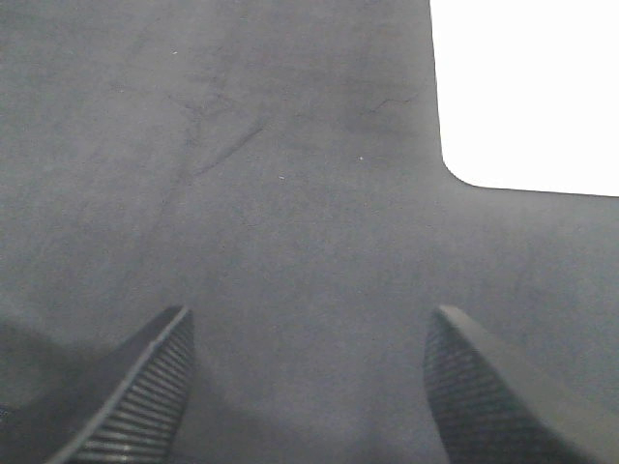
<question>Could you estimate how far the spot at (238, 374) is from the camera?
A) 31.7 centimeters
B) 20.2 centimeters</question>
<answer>A</answer>
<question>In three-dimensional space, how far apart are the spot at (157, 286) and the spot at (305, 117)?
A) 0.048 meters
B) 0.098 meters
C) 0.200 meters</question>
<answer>C</answer>
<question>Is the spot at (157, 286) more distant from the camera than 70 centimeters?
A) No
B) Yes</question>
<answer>A</answer>
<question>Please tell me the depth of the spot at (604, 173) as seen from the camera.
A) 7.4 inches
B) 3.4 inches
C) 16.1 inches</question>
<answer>C</answer>
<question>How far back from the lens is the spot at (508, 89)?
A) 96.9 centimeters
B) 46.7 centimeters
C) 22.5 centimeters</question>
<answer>B</answer>
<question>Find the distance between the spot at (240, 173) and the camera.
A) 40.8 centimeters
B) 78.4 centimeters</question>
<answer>A</answer>
